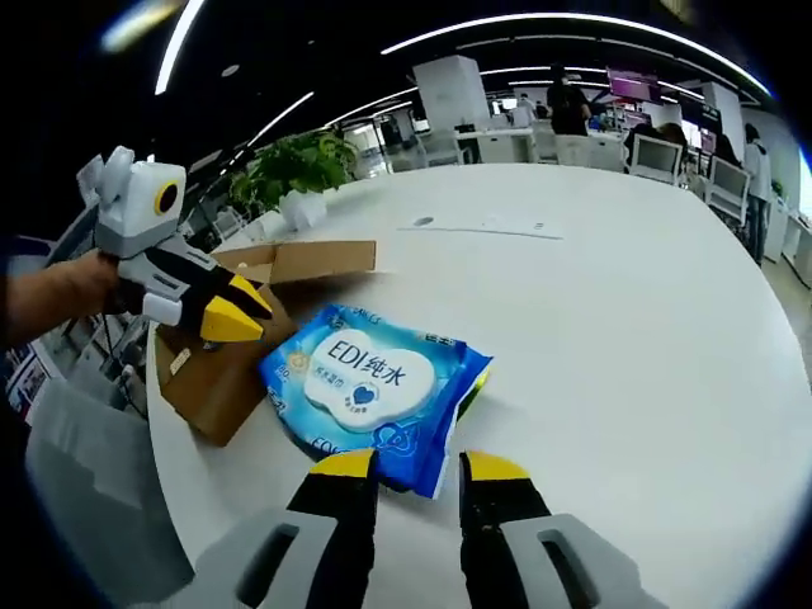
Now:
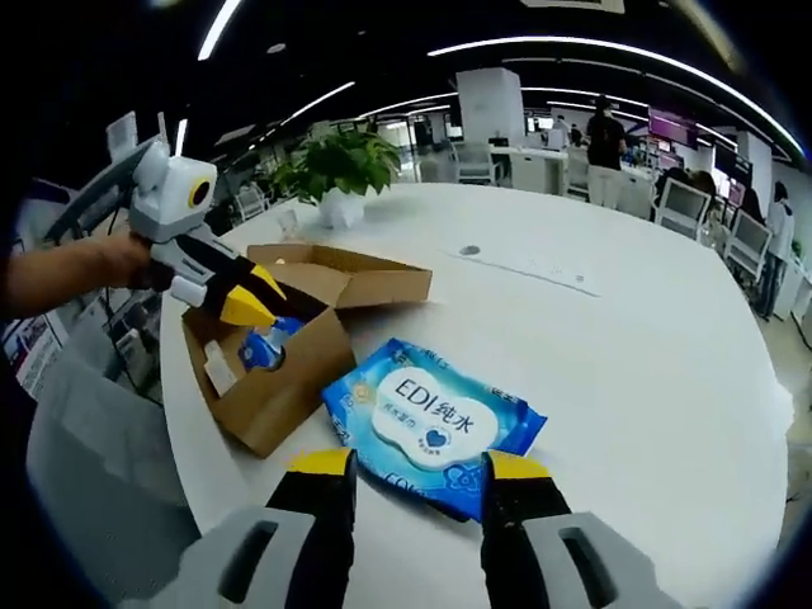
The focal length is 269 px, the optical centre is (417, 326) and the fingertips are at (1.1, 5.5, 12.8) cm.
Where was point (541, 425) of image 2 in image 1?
[484, 366]
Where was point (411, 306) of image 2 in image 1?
[359, 279]
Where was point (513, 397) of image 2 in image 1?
[449, 340]
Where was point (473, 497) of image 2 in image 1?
[404, 458]
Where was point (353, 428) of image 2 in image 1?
[288, 397]
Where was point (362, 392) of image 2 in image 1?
[298, 361]
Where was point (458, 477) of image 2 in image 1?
[390, 437]
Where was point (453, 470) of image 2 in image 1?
[385, 429]
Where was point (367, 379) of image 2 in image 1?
[303, 348]
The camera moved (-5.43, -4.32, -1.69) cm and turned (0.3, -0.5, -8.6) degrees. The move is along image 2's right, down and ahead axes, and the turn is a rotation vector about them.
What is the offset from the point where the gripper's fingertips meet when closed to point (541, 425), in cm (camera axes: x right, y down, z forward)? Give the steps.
Same point in image 1: (484, 366)
Lens distortion: too large to triangulate
Depth by eye: about 17.6 cm
Right of the camera: about 9.2 cm
Down from the camera: about 7.4 cm
Offset = (right, down, depth) - fingertips = (9.2, 7.4, 17.6) - (1.1, 5.5, 12.8) = (8.1, 1.9, 4.8) cm
Between the fingers? no
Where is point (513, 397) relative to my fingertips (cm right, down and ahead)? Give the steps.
Same point in image 1: (449, 340)
Lens distortion: too large to triangulate
Depth by eye: about 20.1 cm
Right of the camera: about 7.7 cm
Down from the camera: about 5.7 cm
Offset = (right, down, depth) - fingertips = (7.7, 5.7, 20.1) - (1.1, 5.5, 12.8) = (6.6, 0.2, 7.3) cm
Between the fingers? no
